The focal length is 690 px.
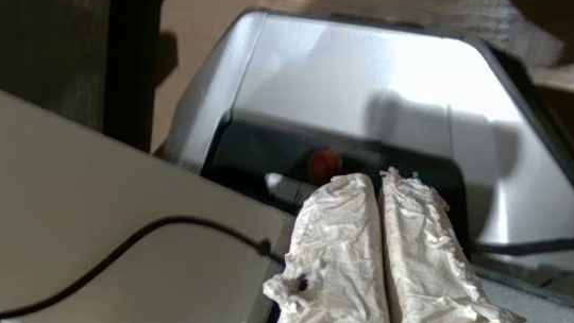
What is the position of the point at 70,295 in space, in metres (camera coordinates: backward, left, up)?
(-0.327, 0.104, -0.065)

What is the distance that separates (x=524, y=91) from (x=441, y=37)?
79mm

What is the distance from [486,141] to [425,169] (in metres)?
0.055

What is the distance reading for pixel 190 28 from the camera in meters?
1.064

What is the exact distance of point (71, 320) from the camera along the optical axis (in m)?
0.330

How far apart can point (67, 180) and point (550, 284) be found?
0.368 meters

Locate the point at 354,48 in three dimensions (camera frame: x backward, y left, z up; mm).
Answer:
(-595, -58, 95)

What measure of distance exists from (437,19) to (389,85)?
0.262 m

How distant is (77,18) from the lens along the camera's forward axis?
98.0 centimetres

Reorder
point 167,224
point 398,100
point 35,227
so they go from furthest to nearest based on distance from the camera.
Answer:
point 398,100, point 167,224, point 35,227

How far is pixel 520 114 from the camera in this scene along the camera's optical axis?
1.746 ft

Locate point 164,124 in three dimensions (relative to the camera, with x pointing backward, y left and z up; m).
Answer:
(-1.114, 0.195, 0.056)

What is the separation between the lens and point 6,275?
0.994ft

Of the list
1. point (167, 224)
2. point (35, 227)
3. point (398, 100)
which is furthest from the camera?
point (398, 100)

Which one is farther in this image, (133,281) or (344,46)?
(344,46)

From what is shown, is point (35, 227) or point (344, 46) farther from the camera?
point (344, 46)

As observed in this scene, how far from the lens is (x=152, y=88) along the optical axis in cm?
112.9

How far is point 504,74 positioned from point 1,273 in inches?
15.64

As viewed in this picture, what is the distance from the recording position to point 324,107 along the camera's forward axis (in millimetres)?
615

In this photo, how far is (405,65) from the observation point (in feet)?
1.889

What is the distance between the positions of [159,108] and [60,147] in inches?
32.10

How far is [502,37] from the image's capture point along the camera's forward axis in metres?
0.761

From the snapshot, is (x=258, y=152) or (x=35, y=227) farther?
(x=258, y=152)
